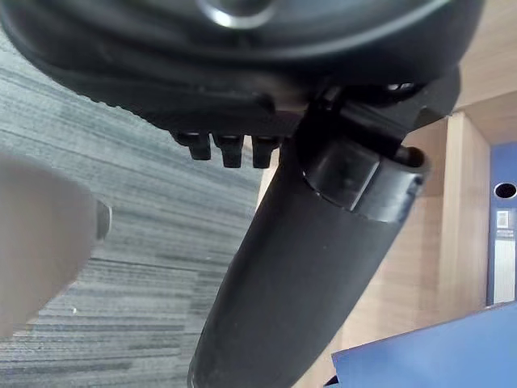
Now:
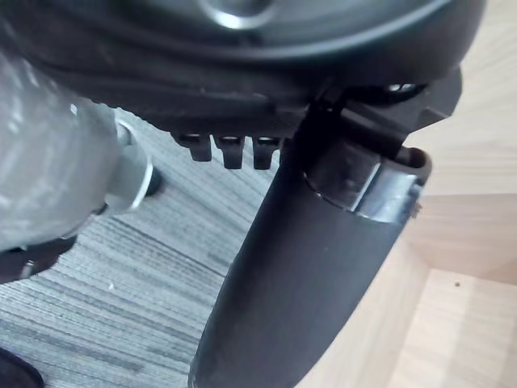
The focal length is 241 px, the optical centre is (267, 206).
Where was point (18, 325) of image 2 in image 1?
[3, 368]
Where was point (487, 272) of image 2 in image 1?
hidden
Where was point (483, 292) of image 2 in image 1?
hidden
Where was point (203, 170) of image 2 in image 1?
[124, 184]
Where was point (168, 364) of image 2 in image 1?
[153, 353]
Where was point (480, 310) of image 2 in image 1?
hidden
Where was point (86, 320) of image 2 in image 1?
[64, 344]
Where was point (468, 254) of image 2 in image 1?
hidden
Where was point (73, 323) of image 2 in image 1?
[53, 351]
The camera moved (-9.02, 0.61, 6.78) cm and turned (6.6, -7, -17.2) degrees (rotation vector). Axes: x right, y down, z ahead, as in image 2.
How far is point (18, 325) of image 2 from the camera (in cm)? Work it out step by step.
In image 1: (3, 368)
Lens distortion: too large to triangulate
Depth by eye ~ 34.2 cm
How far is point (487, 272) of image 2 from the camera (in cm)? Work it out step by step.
In image 1: hidden, so can't triangulate
Depth by eye ~ 50.9 cm
